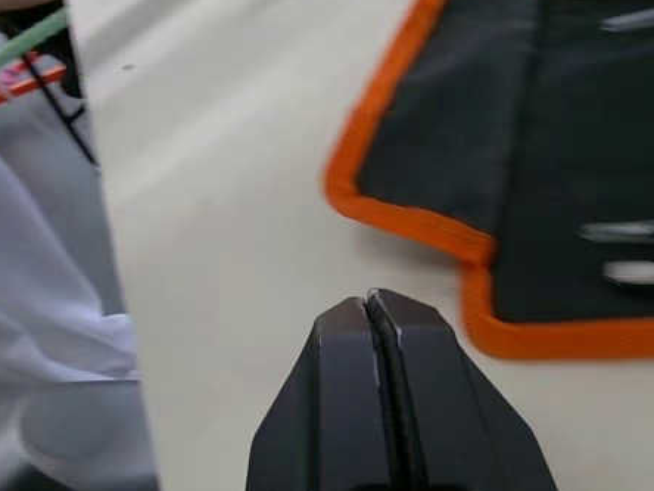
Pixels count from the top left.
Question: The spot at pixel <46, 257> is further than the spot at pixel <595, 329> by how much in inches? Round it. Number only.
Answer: 33

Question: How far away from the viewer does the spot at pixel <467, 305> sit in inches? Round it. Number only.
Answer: 6

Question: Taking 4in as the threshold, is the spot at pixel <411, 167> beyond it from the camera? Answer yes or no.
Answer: yes

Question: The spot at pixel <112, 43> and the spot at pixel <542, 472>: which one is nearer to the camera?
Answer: spot at pixel <542, 472>

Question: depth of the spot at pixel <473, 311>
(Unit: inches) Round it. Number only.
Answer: 6

